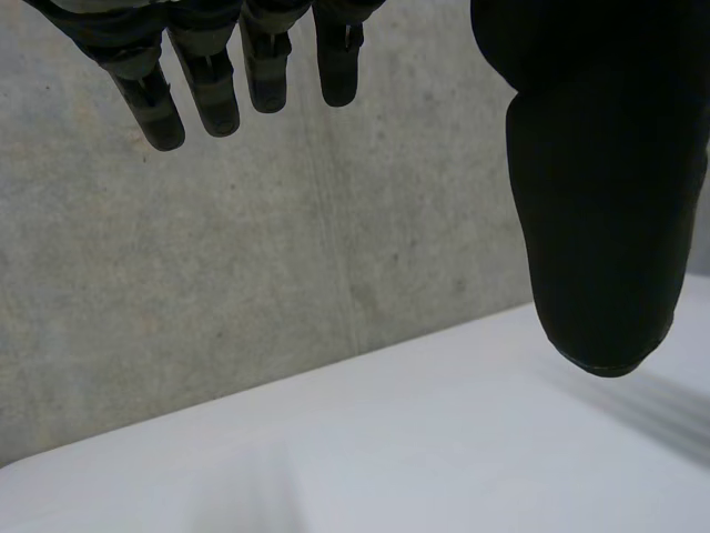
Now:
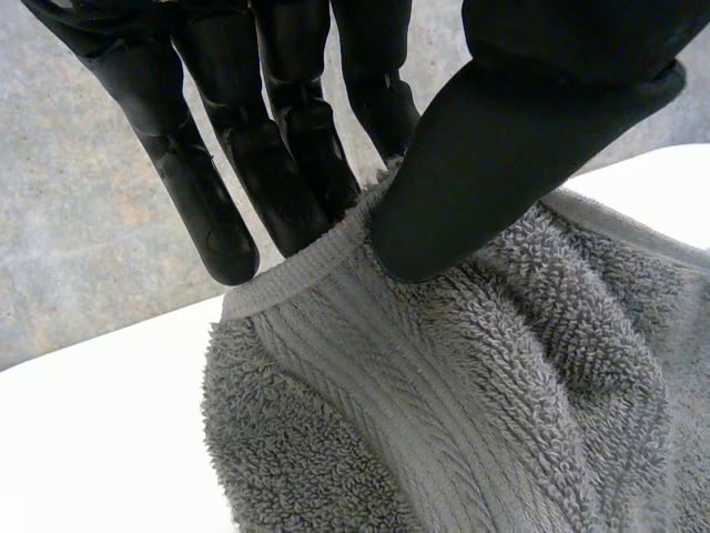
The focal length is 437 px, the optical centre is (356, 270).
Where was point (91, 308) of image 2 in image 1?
[94, 408]
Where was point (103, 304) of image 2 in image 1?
[105, 405]
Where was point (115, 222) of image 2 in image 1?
[126, 332]
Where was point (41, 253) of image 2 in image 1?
[56, 358]
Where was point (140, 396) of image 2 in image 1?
[129, 517]
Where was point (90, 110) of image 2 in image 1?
[115, 236]
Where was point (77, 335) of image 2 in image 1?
[77, 434]
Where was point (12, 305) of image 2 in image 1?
[23, 404]
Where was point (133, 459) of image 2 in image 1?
out of view
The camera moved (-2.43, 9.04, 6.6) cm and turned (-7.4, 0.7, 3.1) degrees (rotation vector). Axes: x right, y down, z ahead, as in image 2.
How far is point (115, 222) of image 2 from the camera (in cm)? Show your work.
In image 1: (126, 332)
Lens distortion: small
With the camera's turn undone = (126, 332) rotated by (7.4, -0.7, -3.1) degrees = (124, 288)
Parallax in y = 288 - 222 = 66 px
Pixels from centre = 288 - 270 = 18 px
Depth = (focal length × move down - pixels from centre × move ahead) / parallax = (437 × 9.04 - 18 × 6.6) / 66 = (3950.48 - 118.8) / 66 = 3831.68 / 66 = 58.1 cm
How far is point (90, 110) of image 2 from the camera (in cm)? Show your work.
In image 1: (115, 236)
Lens distortion: small
With the camera's turn undone = (115, 236) rotated by (7.4, -0.7, -3.1) degrees = (101, 192)
Parallax in y = 192 - 110 = 82 px
Pixels from centre = 192 - 270 = -78 px
Depth = (focal length × move down - pixels from centre × move ahead) / parallax = (437 × 9.04 - (-78) × 6.6) / 82 = (3950.48 - (-514.8)) / 82 = 4465.28 / 82 = 54.5 cm
